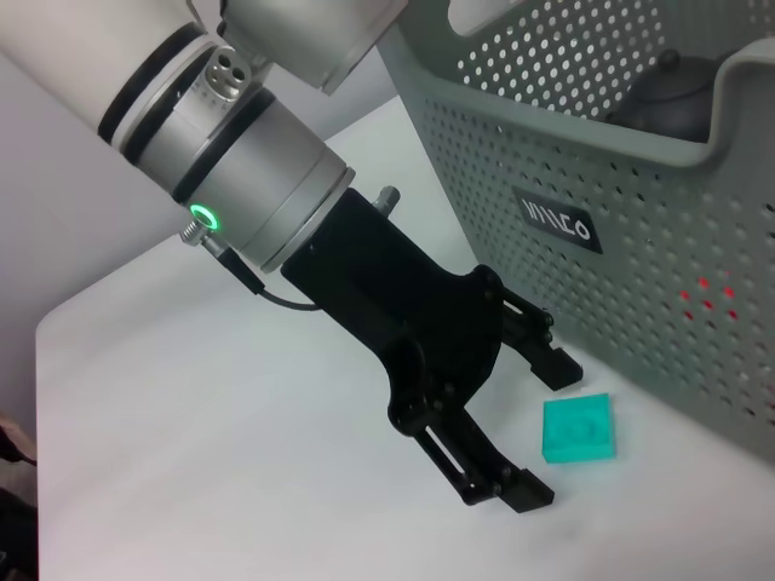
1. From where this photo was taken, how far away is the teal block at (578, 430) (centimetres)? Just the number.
34.0
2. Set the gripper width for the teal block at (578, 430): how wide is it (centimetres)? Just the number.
3.2
